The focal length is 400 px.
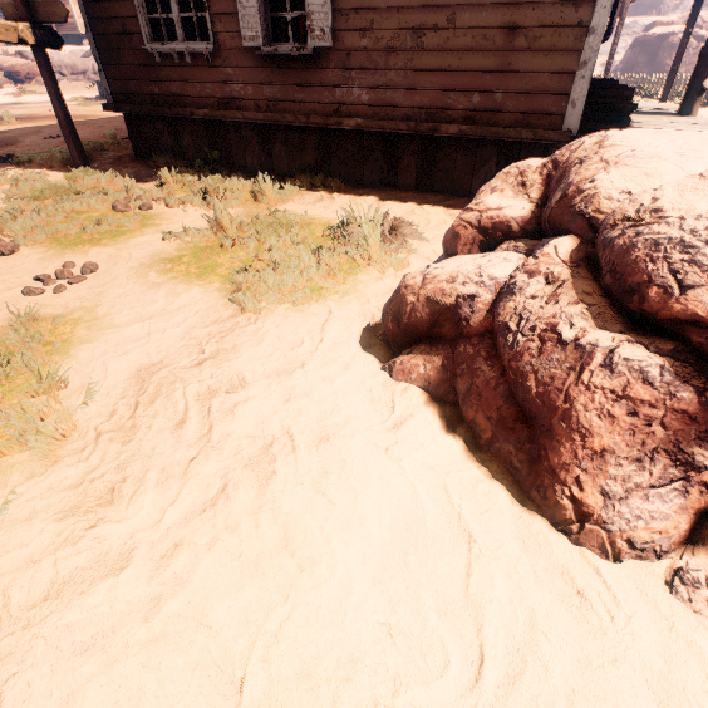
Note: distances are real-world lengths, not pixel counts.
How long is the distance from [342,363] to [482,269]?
42.7 inches

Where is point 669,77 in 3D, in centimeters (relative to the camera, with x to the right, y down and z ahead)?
(686, -602, 827)

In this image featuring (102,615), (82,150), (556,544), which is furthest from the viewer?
(82,150)

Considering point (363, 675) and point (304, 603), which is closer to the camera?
point (363, 675)

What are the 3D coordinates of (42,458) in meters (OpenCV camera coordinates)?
(-1.53, 0.51, 2.05)

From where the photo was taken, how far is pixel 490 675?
1.36 metres

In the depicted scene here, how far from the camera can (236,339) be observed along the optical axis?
2.93 m

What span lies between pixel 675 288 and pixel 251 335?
248 cm

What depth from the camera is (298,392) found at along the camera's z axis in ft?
8.23

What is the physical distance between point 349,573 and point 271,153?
6867 millimetres

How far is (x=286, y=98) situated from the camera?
604 centimetres

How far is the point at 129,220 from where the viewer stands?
494cm

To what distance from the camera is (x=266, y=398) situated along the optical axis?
8.03ft

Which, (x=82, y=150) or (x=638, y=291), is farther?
(x=82, y=150)

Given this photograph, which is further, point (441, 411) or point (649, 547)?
point (441, 411)

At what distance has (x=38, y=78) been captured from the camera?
27873 mm

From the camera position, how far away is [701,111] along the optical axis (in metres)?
13.7

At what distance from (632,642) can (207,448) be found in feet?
6.36

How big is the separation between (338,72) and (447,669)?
6.56 m

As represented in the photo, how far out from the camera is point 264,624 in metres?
1.50

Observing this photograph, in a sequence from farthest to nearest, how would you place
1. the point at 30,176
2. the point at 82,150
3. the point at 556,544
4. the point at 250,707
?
1. the point at 82,150
2. the point at 30,176
3. the point at 556,544
4. the point at 250,707

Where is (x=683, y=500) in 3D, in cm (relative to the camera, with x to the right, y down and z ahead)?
(131, 58, 158)

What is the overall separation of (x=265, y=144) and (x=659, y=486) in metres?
7.14
